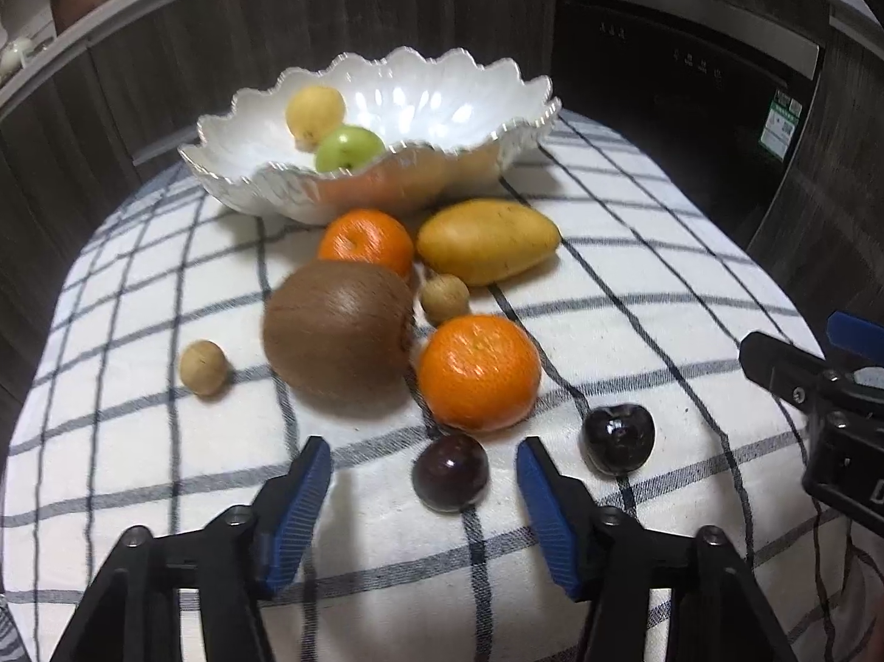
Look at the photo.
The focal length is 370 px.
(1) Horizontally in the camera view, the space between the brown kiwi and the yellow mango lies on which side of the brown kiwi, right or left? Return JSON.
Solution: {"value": "right"}
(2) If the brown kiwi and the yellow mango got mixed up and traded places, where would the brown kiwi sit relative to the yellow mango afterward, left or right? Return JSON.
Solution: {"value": "right"}
